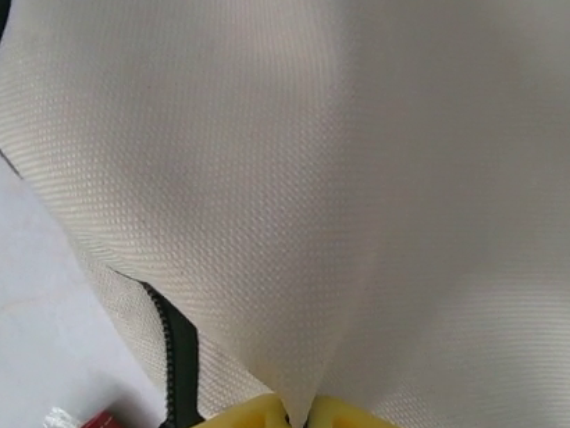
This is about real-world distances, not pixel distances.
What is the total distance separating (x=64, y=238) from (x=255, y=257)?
104 millimetres

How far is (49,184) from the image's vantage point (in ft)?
0.317

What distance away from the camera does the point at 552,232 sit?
4.71 inches

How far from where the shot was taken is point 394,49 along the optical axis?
0.112 meters

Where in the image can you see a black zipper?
(178, 355)

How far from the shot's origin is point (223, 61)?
4.11 inches

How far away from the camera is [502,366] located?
121mm

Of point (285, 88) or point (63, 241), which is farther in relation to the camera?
point (63, 241)

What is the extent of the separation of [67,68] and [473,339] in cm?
9.9

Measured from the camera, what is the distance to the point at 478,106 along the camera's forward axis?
119 mm

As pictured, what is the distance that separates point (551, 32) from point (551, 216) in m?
0.039

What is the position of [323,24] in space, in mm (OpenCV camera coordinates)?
(7, -36, 105)

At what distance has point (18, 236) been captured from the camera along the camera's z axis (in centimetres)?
17.7

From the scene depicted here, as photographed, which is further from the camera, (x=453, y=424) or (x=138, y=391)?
(x=138, y=391)

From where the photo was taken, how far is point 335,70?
102 millimetres

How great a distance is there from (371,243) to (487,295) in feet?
0.116

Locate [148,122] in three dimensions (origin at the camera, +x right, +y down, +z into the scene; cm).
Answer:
(-2.4, -1.6, 9.5)

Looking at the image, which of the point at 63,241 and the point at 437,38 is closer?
the point at 437,38
